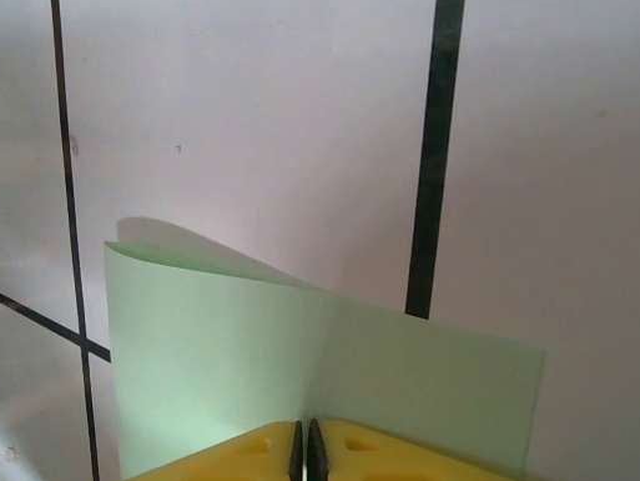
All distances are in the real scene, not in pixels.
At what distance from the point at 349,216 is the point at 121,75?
0.212 ft

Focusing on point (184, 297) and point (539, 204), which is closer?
point (539, 204)

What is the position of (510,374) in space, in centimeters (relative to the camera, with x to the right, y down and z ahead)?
(2.7, 1.9, 6.9)

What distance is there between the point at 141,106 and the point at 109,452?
101 millimetres

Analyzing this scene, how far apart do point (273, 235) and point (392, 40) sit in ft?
0.125

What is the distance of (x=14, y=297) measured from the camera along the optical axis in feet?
0.530

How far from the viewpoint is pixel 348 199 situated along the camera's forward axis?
0.261 ft

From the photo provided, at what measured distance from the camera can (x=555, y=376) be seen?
0.066 m

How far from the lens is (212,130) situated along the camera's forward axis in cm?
9.4

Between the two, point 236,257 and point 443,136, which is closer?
point 443,136

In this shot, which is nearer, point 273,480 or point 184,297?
point 273,480

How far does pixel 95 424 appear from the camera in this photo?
143mm

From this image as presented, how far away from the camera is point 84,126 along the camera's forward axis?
11.9cm

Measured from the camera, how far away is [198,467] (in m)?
0.069

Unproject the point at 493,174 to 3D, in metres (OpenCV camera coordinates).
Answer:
(0.023, -0.009, 0.066)

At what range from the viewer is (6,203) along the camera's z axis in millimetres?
152

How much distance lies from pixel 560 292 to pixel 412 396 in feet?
0.093

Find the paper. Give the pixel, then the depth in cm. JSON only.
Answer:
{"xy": [225, 345], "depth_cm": 10.2}
